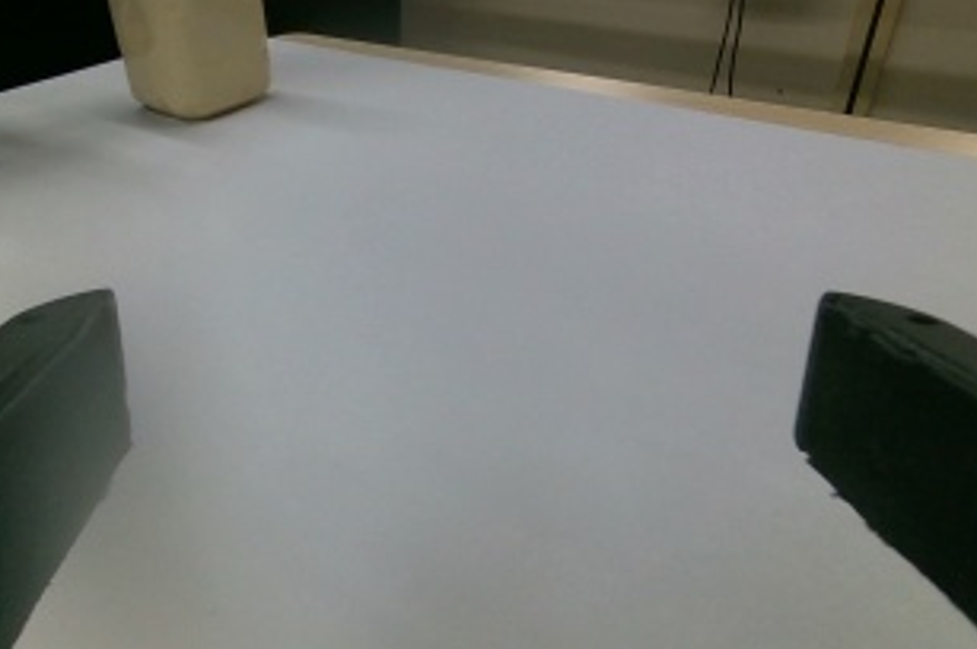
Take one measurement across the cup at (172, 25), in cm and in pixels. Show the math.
Real span ~ 9.5 cm
Opposite edges: (118, 35), (263, 11)
Span in pixels = sqrt((263 - 118)**2 + (35 - 11)**2) = 147 px
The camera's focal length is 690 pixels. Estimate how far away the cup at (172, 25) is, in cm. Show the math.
Distance = focal length * real span / span in pixels = 690 * 9.5 / 147 = 44.6 cm
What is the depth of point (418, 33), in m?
1.821
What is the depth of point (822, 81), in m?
1.349
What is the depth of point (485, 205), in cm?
33.5
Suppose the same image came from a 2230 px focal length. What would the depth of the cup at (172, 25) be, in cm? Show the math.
Distance = focal length * real span / span in pixels = 2230 * 9.5 / 147 = 144.1 cm
